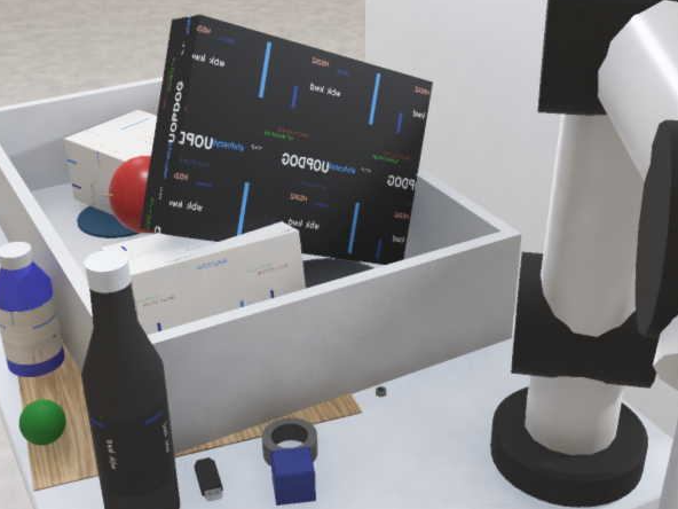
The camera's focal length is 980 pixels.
Report the depth value at the bottle at 26,313.
A. 57 centimetres
B. 23 centimetres
C. 36 centimetres
D. 91 centimetres
D

distance from camera to the box at 210,274?
A. 90 centimetres
B. 55 centimetres
A

What is the distance between the camera and point 677,281?
A. 24 centimetres
B. 9 centimetres
C. 15 centimetres
D. 40 centimetres
D

